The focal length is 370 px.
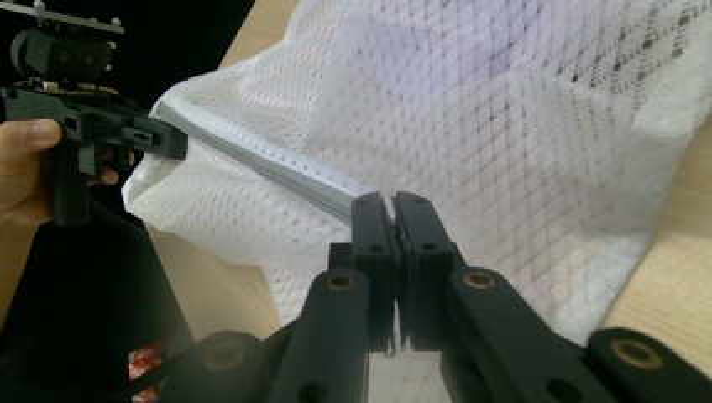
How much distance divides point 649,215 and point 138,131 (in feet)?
0.809

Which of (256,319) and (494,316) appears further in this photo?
(256,319)

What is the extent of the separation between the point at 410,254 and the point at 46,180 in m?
0.295

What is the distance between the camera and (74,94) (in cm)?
22.1

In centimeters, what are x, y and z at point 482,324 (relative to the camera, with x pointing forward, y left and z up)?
(5.9, -2.0, -2.0)

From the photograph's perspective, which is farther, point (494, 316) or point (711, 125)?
point (711, 125)

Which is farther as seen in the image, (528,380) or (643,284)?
(643,284)

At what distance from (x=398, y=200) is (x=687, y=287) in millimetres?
96

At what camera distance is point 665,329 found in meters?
0.113

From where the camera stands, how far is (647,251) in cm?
12.4

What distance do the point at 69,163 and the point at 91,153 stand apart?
45 millimetres

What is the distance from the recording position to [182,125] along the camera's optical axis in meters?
0.216

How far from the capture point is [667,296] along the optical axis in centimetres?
11.6

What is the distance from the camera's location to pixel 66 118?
20.1cm

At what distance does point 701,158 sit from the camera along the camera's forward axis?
0.123 m

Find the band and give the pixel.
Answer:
(271, 168)

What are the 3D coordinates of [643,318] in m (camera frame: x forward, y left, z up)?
(0.118, -0.094, -0.038)

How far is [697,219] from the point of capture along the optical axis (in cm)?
11.8
